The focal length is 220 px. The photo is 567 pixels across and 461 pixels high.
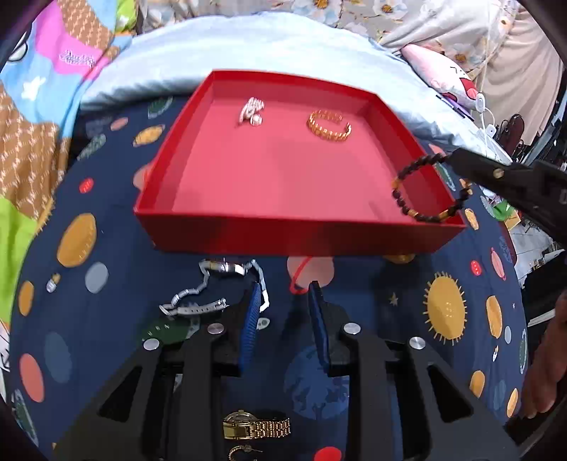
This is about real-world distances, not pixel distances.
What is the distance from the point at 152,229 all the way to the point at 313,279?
0.109m

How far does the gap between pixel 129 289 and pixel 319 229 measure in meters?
0.134

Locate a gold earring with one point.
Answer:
(240,452)

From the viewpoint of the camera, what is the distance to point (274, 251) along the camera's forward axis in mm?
146

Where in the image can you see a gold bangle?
(329, 126)

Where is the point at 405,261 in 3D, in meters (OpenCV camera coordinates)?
(0.106, 0.027, 0.167)

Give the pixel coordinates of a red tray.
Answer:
(247, 231)

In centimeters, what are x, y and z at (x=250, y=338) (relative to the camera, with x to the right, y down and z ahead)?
(-1.3, 4.2, 7.7)

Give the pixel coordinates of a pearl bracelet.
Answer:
(251, 111)

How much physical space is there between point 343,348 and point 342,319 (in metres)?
0.017

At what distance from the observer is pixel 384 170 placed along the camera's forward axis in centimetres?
23.1

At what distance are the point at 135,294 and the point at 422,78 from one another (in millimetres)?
1105

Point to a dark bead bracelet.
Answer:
[418,192]

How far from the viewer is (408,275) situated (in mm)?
161

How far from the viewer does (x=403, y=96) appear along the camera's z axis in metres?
0.348

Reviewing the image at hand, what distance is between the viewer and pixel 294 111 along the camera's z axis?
0.266m

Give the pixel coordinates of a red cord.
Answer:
(293, 287)

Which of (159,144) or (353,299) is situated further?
(159,144)

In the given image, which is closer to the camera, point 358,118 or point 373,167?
point 373,167

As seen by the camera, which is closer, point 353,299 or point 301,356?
point 301,356

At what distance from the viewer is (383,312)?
14.1cm

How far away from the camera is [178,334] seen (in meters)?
0.113

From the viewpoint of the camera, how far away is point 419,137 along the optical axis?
0.334m
